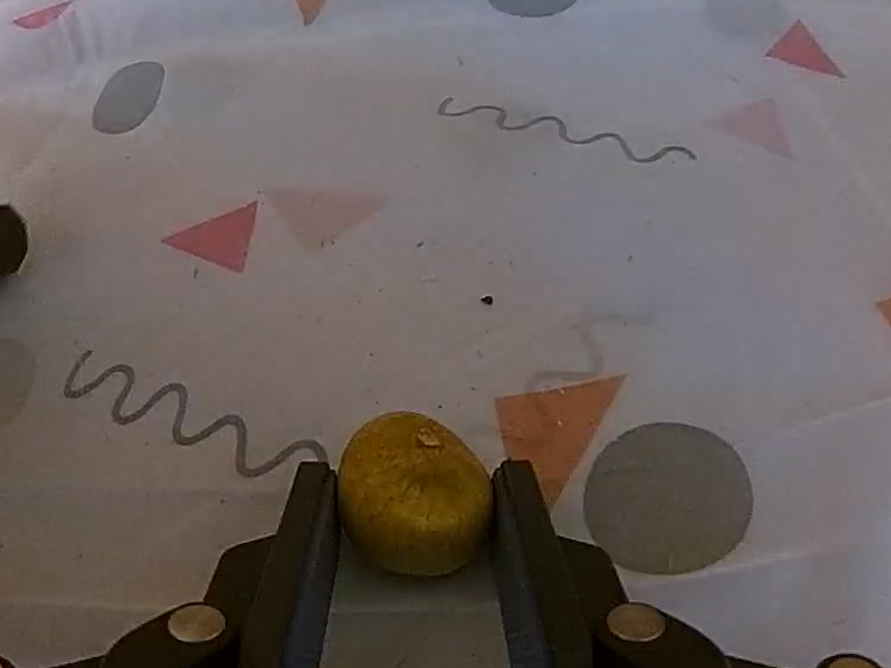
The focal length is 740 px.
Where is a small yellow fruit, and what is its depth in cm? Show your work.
Position in the image: (412, 490)
Edges: (347, 445), (478, 547)
Apparent size = √((478 - 347)² + (547 - 445)²) = 166 px
Real size ≈ 2.6 cm
Distance from the camera = focal length · real size / apparent size = 740 · 2.6 / 166 = 11.6 cm
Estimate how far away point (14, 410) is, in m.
0.150
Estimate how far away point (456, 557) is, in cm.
10.9
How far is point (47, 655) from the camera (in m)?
0.110
